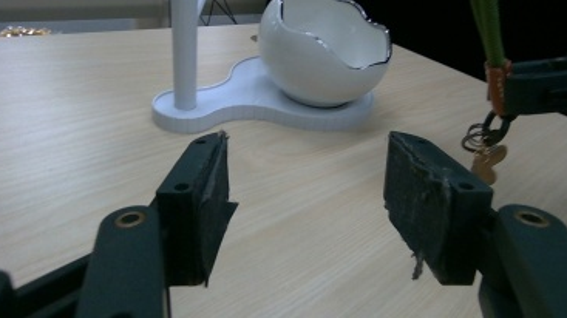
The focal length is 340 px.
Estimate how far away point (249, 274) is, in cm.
18.6
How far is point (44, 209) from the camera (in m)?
0.201
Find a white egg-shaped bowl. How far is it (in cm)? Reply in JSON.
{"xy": [325, 48], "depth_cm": 28.2}
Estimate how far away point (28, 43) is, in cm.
40.0
